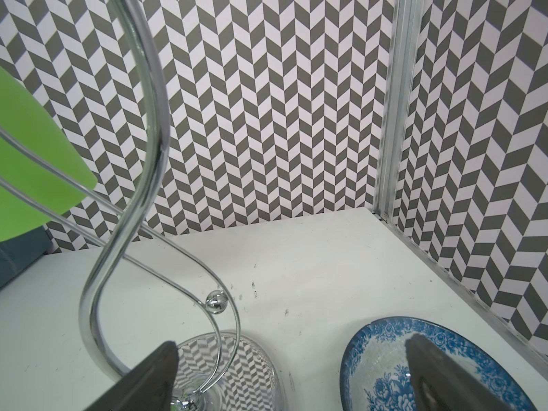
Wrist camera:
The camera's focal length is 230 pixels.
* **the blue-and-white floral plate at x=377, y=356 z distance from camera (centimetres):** 21.9
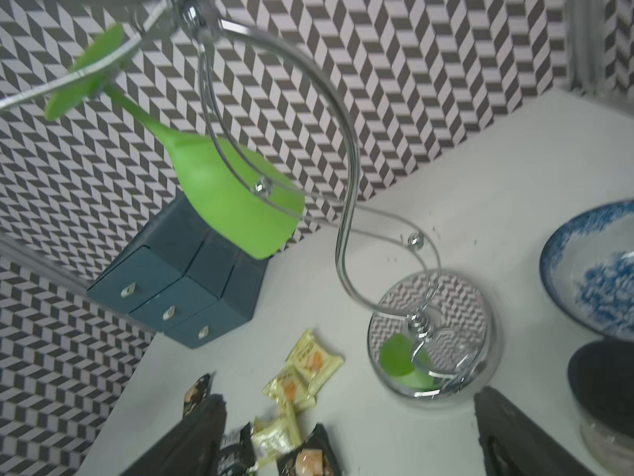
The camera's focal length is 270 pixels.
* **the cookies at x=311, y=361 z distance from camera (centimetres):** 34.7
